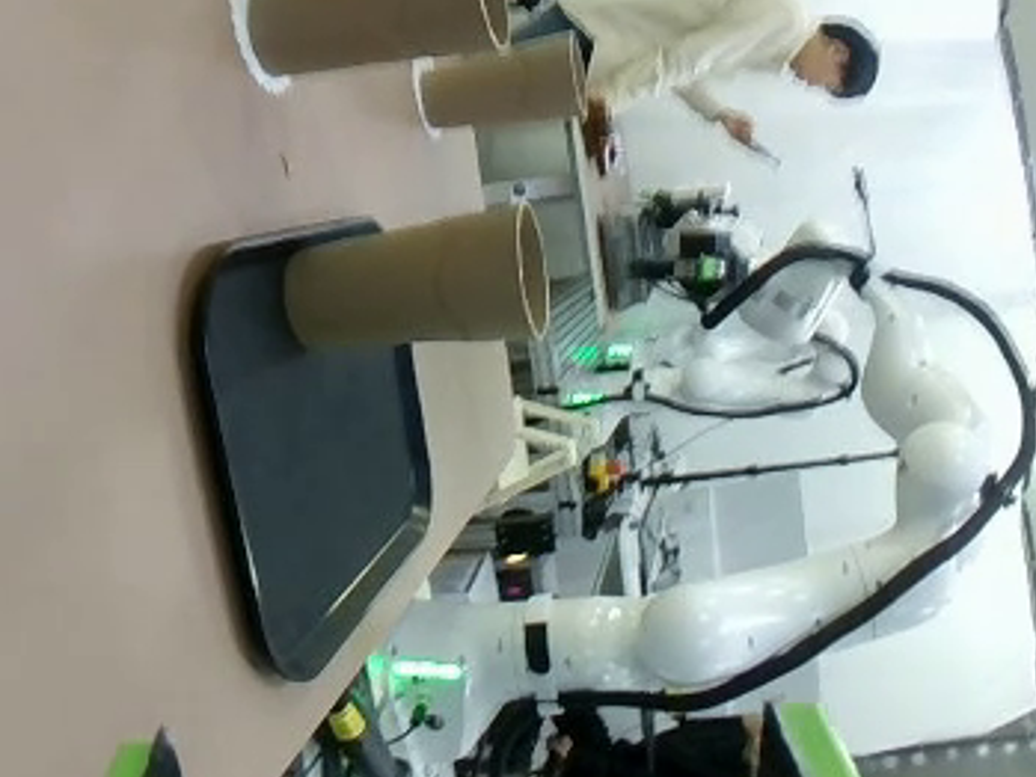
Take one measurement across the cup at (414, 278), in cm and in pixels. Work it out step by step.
Real size ≈ 6.9 cm
Edge pixels: (406, 228), (425, 339)
Size in pixels = √((425 - 406)² + (339 - 228)²) = 113 px
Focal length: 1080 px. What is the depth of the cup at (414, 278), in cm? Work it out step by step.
Depth = focal length × real size / size in pixels = 1080 × 6.9 / 113 = 65.9 cm
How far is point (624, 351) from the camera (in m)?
3.00
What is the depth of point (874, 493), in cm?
342.9
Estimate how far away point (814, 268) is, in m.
1.30
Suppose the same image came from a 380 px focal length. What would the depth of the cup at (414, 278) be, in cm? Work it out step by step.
Depth = focal length × real size / size in pixels = 380 × 6.9 / 113 = 23.2 cm
